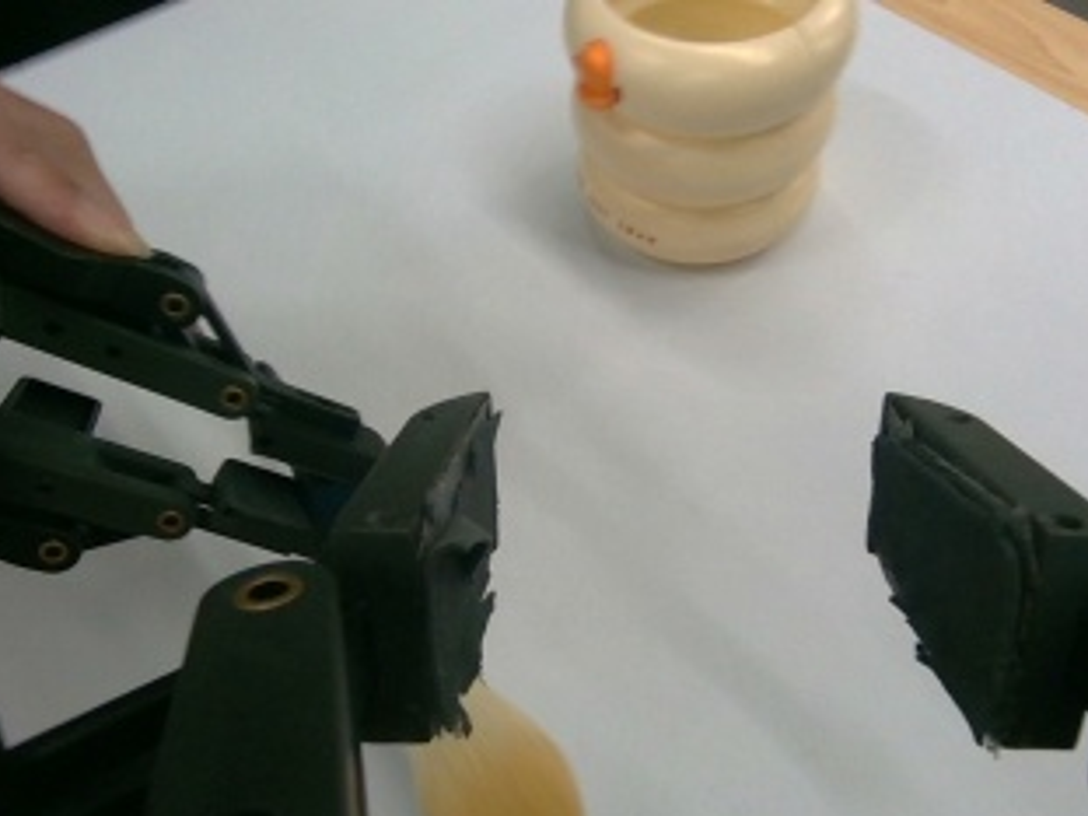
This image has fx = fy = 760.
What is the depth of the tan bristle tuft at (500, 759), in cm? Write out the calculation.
Actual span ≈ 4.7 cm
Opposite edges: (411, 759), (564, 759)
Apparent span = 564 − 411 = 153 px
Depth = focal length × actual span / apparent span = 760 × 4.7 / 153 = 23.3 cm
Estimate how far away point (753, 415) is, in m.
0.28
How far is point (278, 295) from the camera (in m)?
0.32
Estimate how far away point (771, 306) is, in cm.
30.8
